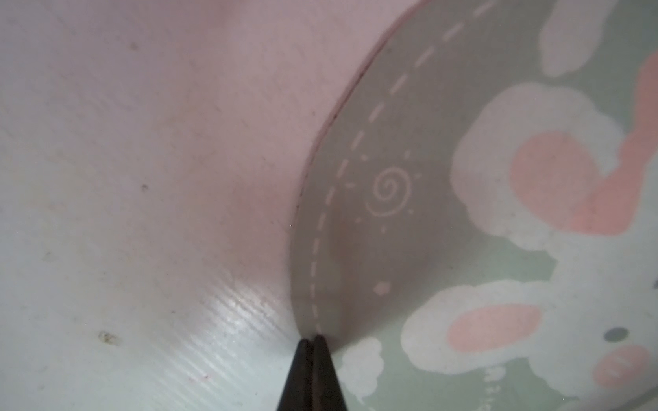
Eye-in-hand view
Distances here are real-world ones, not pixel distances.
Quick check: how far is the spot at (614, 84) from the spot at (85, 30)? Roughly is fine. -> 133 mm
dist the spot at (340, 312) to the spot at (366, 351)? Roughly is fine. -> 21 mm
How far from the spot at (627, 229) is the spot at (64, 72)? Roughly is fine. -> 168 mm
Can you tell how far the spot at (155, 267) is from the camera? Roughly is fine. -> 83 mm
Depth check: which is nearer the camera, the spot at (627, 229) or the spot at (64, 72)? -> the spot at (64, 72)
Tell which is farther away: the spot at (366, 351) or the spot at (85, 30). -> the spot at (366, 351)
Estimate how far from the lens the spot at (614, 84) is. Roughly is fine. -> 73 mm
